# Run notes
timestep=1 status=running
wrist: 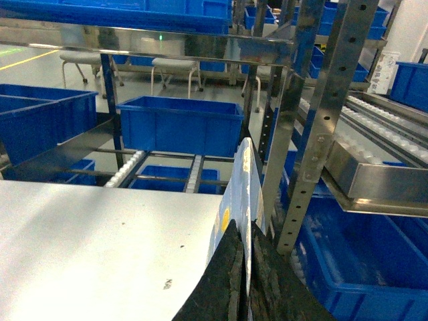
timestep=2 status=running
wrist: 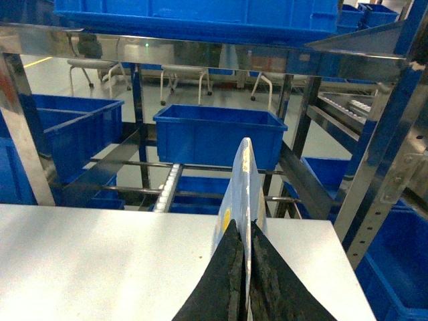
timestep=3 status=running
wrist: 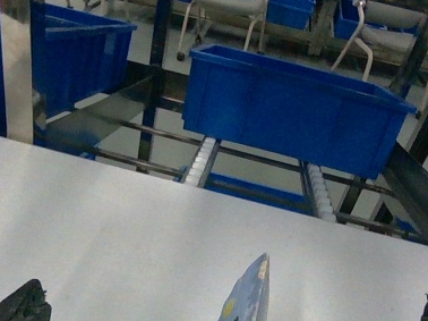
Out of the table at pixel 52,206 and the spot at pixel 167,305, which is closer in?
The spot at pixel 167,305 is closest.
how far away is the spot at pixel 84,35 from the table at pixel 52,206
Roughly 50.2 cm.
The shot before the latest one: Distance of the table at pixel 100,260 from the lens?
Somewhere near 46.8 cm.
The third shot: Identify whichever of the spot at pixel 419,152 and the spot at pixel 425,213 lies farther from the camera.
The spot at pixel 419,152 is deeper.
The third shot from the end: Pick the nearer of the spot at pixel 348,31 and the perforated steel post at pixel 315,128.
The spot at pixel 348,31, by the look of it.
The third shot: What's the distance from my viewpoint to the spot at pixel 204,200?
I'd estimate 56.1 cm.
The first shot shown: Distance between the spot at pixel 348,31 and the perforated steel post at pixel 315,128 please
Around 18.7 cm.
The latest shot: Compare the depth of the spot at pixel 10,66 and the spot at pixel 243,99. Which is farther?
It's the spot at pixel 243,99.
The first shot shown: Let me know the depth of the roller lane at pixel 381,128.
The camera is 78.6 cm from the roller lane at pixel 381,128.
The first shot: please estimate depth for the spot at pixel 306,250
The camera is 89.4 cm from the spot at pixel 306,250.
